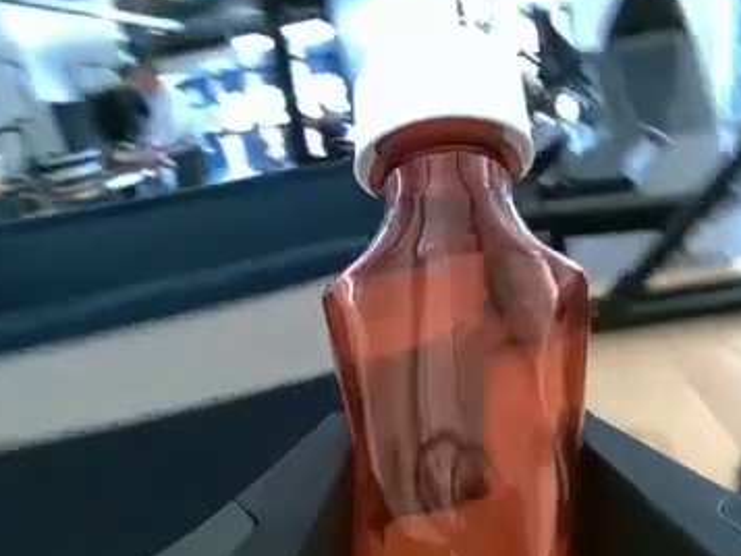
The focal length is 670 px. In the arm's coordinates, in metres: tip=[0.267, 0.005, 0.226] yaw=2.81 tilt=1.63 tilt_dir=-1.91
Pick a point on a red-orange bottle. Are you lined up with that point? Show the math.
Red-orange bottle: at (455, 308)
Spot straight below the gripper: (451, 433)
Offset right in the image ≈ 0.002 m
Offset up in the image ≈ -0.019 m, after correcting for the viewing angle (in raw pixels, the point is above the landing spot)
Image right, in the arm's axes = (cos(yaw), sin(yaw)) = (cos(2.81), sin(2.81)) = (-0.946, 0.326)
Image up, in the arm's axes = (-sin(yaw), cos(yaw)) = (-0.326, -0.946)
Move = offset right × image right + offset up × image up = 0.002 × (-0.946, 0.326) + (-0.019) × (-0.326, -0.946) = (0.004, 0.019) m
Target = tip + move = (0.267, 0.005) + (0.004, 0.019) = (0.271, 0.024) m
Distance to move = √(0.004² + 0.019²) = 0.019 m
Lined up (within 0.02 m)? 0.019 < 0.02, so yes
